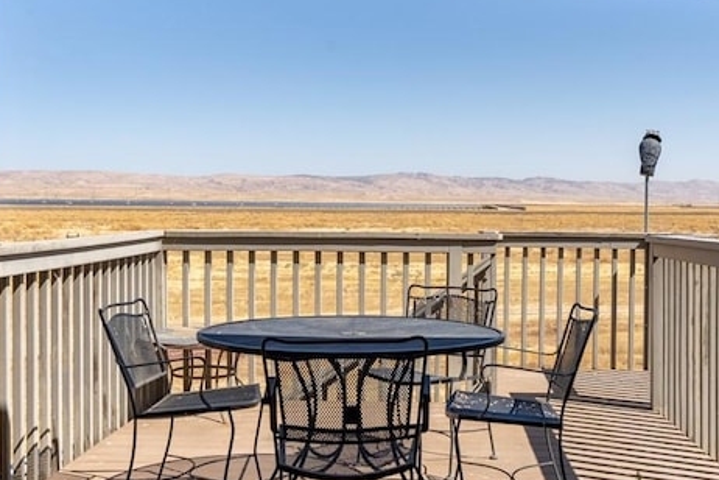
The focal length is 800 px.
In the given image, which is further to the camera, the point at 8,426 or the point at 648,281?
the point at 648,281

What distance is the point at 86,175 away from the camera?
67.3 m

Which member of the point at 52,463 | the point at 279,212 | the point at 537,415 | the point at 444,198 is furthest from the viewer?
the point at 444,198

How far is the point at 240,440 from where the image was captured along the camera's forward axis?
13.4 ft

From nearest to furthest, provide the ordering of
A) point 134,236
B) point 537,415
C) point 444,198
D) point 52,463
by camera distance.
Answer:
point 537,415, point 52,463, point 134,236, point 444,198

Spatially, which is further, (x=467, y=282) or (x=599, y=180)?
(x=599, y=180)

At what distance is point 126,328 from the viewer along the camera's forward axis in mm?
3222

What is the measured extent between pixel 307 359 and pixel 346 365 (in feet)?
0.51

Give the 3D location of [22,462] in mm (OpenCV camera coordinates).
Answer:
(-1326, 876, 3247)

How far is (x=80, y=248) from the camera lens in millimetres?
3773

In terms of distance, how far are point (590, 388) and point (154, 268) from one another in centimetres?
289

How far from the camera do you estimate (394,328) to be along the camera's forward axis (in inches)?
127

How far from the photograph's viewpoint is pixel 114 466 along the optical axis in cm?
367

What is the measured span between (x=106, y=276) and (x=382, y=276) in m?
1.59

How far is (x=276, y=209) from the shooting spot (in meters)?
44.5

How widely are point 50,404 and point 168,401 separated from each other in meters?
0.64

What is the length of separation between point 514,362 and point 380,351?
5208mm

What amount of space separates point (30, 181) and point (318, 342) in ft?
228

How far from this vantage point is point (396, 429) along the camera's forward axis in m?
2.48

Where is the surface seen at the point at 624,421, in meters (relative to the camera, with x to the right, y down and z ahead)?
(1.49, 1.02, 4.41)

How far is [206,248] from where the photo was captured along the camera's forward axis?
16.2ft

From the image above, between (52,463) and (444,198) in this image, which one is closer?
(52,463)

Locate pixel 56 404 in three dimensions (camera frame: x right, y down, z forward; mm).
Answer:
(-1333, 725, 3623)
